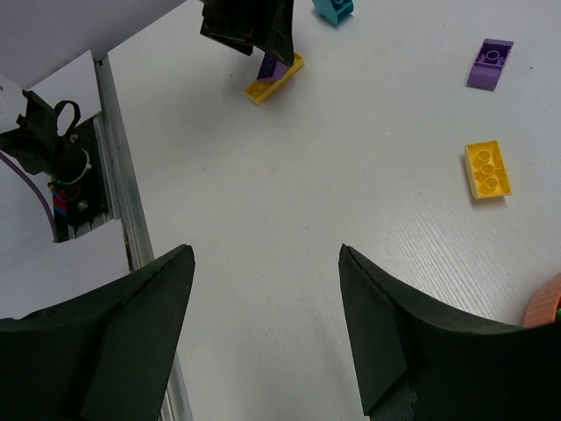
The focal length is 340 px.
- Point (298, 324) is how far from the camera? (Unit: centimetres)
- 38.2cm
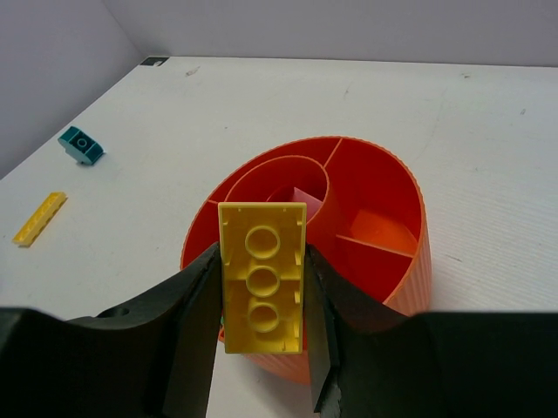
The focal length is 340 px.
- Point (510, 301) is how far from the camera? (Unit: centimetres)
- 21.5cm
